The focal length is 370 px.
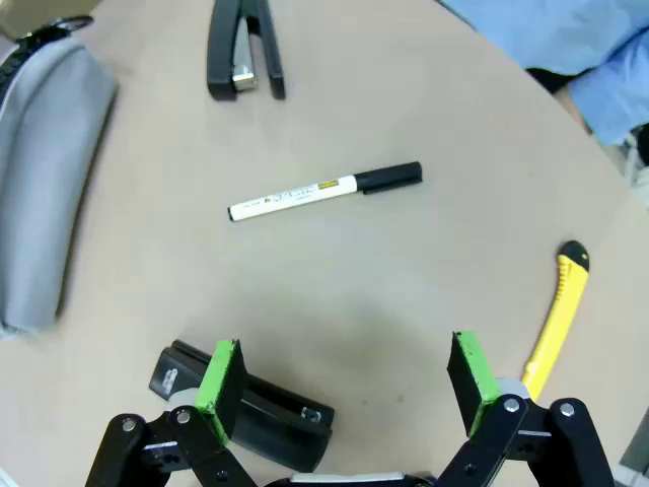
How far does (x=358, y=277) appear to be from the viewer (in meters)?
0.248

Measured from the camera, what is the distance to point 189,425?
3.45 inches

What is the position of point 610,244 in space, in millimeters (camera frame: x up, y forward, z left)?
(6, 278, -273)

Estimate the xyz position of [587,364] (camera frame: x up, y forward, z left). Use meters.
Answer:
(-0.103, 0.263, -0.238)

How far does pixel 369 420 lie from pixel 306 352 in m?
0.067

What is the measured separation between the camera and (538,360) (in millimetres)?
253

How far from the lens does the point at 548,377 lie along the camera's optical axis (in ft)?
0.843

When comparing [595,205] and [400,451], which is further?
[595,205]

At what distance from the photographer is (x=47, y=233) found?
0.191 m

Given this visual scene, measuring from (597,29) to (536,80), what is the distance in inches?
3.55

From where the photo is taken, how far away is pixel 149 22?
25.0 centimetres

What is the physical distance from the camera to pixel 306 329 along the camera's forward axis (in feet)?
0.792

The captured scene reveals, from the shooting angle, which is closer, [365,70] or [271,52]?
[271,52]

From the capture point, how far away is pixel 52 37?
16.1cm

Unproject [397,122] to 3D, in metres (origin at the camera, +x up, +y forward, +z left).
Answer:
(0.097, 0.263, -0.054)

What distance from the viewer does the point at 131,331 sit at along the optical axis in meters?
0.228

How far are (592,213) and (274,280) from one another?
289mm

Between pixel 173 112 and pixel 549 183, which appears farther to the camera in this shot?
pixel 549 183

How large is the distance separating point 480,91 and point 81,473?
0.455 metres

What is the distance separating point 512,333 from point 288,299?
17.4 centimetres

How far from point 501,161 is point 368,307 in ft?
0.525
